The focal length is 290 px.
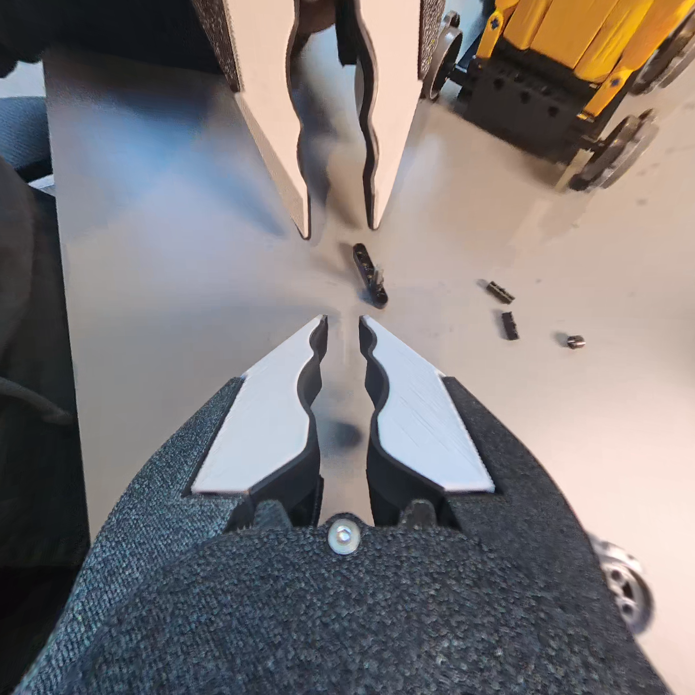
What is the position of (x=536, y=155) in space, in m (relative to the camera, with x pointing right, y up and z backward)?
(0.118, 0.120, -0.182)

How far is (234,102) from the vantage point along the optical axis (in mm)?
195

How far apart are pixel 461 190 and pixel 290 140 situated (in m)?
0.109

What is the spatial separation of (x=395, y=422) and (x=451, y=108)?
0.214 metres

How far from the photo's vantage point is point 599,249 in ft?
0.559

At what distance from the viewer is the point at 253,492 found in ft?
0.205

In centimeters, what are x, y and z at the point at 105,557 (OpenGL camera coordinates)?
(-4.3, -3.7, -5.2)

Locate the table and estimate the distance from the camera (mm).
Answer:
[500,291], 164 mm

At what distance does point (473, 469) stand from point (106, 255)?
22.5cm

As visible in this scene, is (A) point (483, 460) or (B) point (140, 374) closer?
(A) point (483, 460)

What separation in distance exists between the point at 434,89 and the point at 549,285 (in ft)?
0.461

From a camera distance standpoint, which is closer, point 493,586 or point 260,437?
point 493,586

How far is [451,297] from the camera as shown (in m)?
0.169

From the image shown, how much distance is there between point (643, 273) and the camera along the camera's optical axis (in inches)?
6.57

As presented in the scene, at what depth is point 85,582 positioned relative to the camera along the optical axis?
0.160 feet

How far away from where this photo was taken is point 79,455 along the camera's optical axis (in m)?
0.162

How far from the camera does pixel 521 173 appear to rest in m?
0.180

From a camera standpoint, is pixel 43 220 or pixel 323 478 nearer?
pixel 323 478
